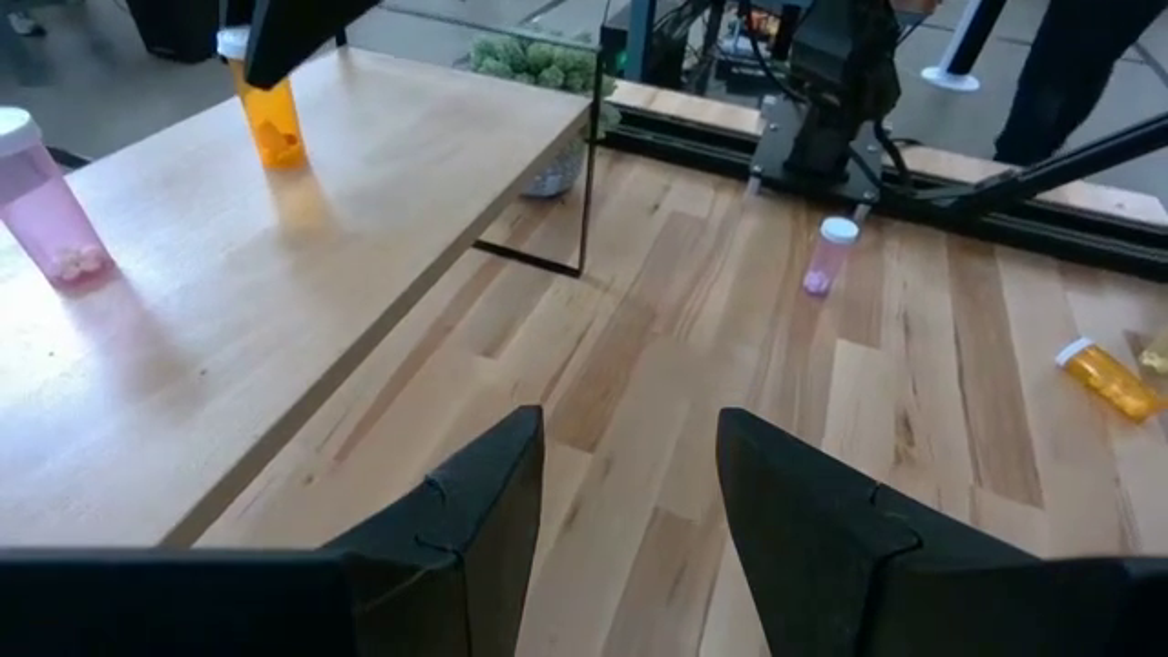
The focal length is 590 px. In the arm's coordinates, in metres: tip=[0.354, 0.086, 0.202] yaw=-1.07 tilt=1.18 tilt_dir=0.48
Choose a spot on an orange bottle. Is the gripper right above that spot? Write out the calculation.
Orange bottle: pixel (271, 121)
Going straight down, the gripper lands: below the image
Error right in the image ≈ -0.168 m
Error up in the image ≈ 0.220 m
Image right, in the arm's axes = (cos(yaw), sin(yaw)) = (cos(-1.07), sin(-1.07)) = (0.480, -0.877)
Image up, in the arm's axes = (-sin(yaw), cos(yaw)) = (0.877, 0.480)
Move = error right × image right + error up × image up = -0.168 × (0.480, -0.877) + 0.220 × (0.877, 0.480) = (0.112, 0.253) m
Goal = tip + move = (0.354, 0.086) + (0.112, 0.253) = (0.466, 0.339) m
Distance to move = √(0.112² + 0.253²) = 0.277 m
Lined up (within 0.02 m)? 0.277 ≥ 0.02, so no
